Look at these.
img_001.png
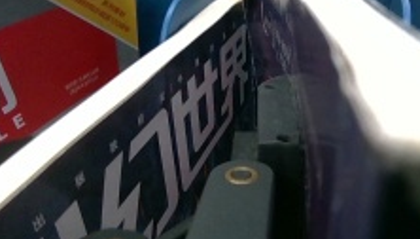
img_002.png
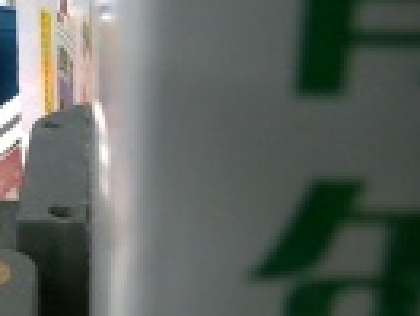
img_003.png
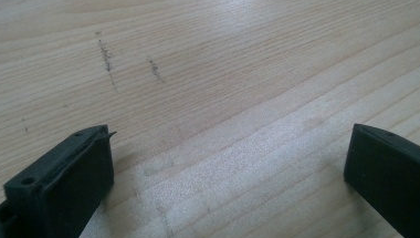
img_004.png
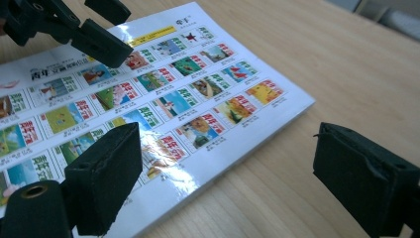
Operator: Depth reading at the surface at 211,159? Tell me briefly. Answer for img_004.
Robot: Roughly 15 centimetres from the viewpoint.
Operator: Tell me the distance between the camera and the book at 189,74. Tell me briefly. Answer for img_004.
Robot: Maybe 20 centimetres.
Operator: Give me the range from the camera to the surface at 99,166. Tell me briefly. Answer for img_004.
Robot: Roughly 6 centimetres from the viewpoint.
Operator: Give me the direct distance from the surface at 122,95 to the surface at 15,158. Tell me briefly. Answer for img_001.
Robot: About 3 centimetres, straight-line.
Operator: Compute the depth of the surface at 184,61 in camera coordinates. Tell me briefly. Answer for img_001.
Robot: Roughly 14 centimetres from the viewpoint.
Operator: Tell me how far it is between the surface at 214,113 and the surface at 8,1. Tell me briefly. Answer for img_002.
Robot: Somewhere around 162 centimetres.
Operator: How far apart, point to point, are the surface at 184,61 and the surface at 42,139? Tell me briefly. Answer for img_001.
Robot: Roughly 6 centimetres in a straight line.
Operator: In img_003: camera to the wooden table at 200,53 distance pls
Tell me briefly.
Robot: 13 centimetres.
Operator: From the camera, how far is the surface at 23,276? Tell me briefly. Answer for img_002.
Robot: Looks like 8 centimetres.
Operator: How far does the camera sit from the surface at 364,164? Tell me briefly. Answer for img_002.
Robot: I'd say 5 centimetres.
